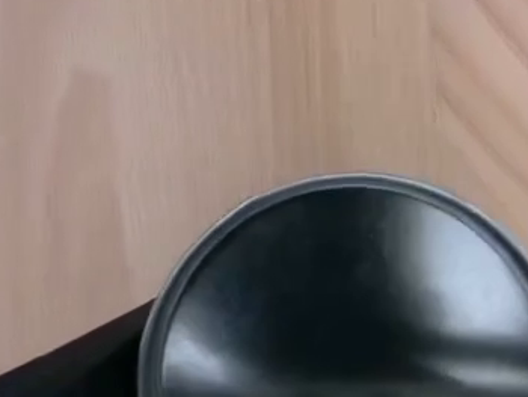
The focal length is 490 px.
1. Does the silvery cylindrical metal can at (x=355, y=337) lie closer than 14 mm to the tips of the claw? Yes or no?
No
